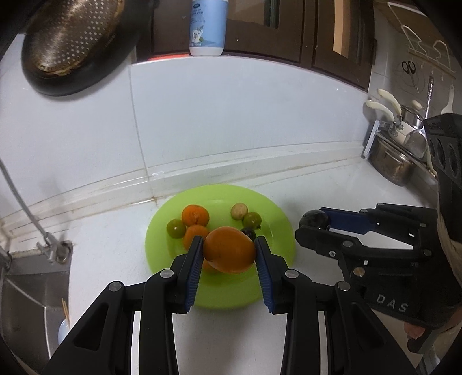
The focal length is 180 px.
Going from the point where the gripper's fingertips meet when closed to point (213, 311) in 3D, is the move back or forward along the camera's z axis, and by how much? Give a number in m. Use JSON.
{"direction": "forward", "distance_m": 0.052}

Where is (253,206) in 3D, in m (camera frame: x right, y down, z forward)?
(0.042, 0.019, 0.302)

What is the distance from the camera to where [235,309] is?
7.29 inches

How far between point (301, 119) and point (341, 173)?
206 millimetres

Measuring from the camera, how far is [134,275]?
8.16 inches

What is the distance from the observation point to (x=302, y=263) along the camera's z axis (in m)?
0.23

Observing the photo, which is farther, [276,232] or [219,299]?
[276,232]

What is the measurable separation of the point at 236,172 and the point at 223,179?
0.107ft

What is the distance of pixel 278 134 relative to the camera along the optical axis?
36.2 cm

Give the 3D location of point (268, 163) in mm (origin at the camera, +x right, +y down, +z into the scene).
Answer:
(87, -71, 384)

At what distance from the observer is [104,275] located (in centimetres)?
19.7

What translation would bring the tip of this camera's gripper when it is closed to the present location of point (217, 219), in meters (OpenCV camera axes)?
(-0.019, 0.004, 0.158)

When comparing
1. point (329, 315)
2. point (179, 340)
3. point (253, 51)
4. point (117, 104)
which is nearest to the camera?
point (329, 315)

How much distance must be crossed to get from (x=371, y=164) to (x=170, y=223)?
69.7 centimetres

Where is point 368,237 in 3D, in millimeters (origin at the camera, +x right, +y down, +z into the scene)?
(277, 85, 264)

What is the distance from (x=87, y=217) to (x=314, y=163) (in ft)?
1.86

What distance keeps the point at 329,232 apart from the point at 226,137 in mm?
262

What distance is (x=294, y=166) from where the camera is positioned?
42.4cm

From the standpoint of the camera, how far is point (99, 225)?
0.27m

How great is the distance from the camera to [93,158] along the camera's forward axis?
236 millimetres

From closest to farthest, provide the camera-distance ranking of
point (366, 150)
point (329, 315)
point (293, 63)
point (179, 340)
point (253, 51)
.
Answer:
point (329, 315), point (179, 340), point (253, 51), point (293, 63), point (366, 150)

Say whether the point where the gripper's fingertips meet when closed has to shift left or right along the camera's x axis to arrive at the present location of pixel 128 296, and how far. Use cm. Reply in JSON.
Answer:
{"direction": "left", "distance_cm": 4.7}

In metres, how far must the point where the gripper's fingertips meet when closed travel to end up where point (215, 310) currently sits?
0.12

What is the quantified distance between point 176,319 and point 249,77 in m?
0.38

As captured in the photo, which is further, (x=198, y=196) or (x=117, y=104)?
(x=198, y=196)

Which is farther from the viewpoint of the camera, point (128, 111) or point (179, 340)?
point (128, 111)

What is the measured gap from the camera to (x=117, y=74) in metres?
0.17
